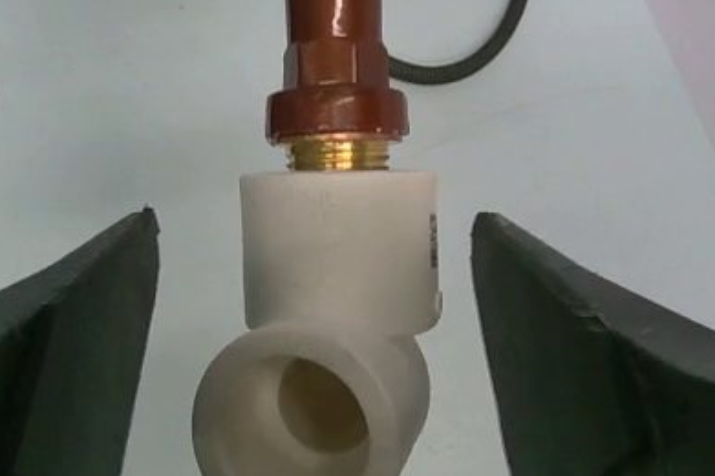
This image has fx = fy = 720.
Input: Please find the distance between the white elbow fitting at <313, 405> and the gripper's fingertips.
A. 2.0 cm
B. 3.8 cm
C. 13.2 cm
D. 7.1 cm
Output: B
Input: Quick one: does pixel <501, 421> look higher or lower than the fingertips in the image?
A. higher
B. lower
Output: B
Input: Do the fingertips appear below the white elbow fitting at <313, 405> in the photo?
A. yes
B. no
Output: B
